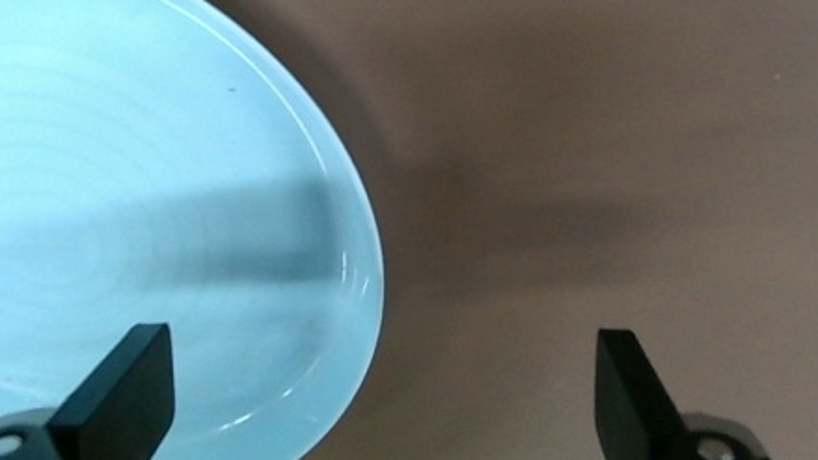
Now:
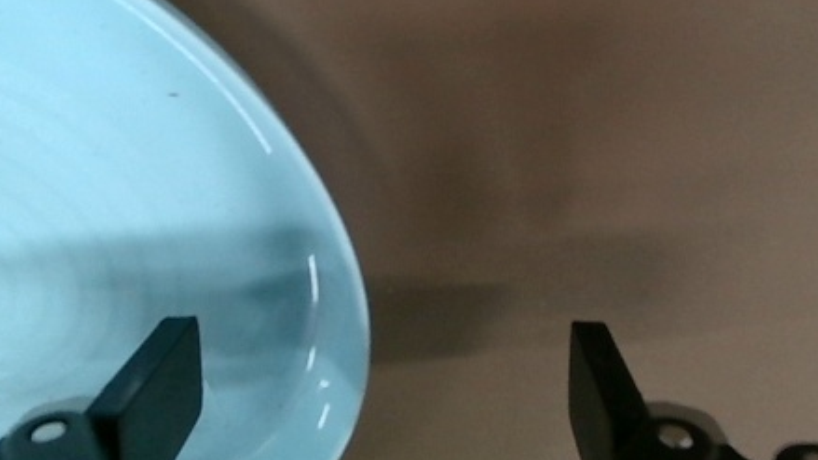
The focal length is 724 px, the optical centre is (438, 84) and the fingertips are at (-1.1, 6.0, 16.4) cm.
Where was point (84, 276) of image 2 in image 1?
[158, 234]
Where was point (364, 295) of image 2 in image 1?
[380, 249]
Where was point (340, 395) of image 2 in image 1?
[363, 328]
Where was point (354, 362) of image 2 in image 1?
[373, 301]
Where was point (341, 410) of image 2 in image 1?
[364, 341]
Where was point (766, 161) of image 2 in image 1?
[699, 135]
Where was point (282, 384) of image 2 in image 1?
[320, 313]
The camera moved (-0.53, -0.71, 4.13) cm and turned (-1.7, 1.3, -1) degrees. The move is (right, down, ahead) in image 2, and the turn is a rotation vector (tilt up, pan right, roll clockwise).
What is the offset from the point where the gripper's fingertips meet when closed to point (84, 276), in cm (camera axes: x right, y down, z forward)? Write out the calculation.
Same point in image 1: (158, 234)
Lens distortion: small
Corrected for the turn = (158, 234) rotated by (1.7, -1.3, 1) degrees = (138, 208)
Shift in y = 208 - 276 = -68 px
Pixels from centre = 208 - 84 = 124 px
Depth = (focal length · move down - pixels from centre · move ahead) / shift = (724 · (-0.71) - 124 · 4.13) / (-68) = (-514.04 - 512.12) / (-68) = -1026.16 / (-68) = 15.1 cm
Right of the camera = (x - centre x) · depth / focal length = (84 - 438) · 15.1 / 724 = -7.4 cm
Down from the camera = (y - centre y) · depth / focal length = (276 - 84) · 15.1 / 724 = 4.0 cm
Offset = (right, down, depth) - fingertips = (-7.4, 4.0, 15.1) - (-1.1, 6.0, 16.4) = (-6.3, -2.0, -1.3) cm
Between the fingers? no
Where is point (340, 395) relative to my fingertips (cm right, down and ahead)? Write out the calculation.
Same point in image 1: (363, 328)
Lens distortion: small
Corrected for the turn = (363, 328) rotated by (1.7, -1.3, 1) degrees = (343, 303)
Shift in y = 303 - 395 = -92 px
Pixels from centre = 303 - 84 = 219 px
Depth = (focal length · move down - pixels from centre · move ahead) / shift = (724 · (-0.71) - 219 · 4.13) / (-92) = (-514.04 - 904.47) / (-92) = -1418.51 / (-92) = 15.4 cm
Right of the camera = (x - centre x) · depth / focal length = (340 - 438) · 15.4 / 724 = -2.1 cm
Down from the camera = (y - centre y) · depth / focal length = (395 - 84) · 15.4 / 724 = 6.6 cm
Offset = (right, down, depth) - fingertips = (-2.1, 6.6, 15.4) - (-1.1, 6.0, 16.4) = (-1.0, 0.6, -1.0) cm
Between the fingers? yes
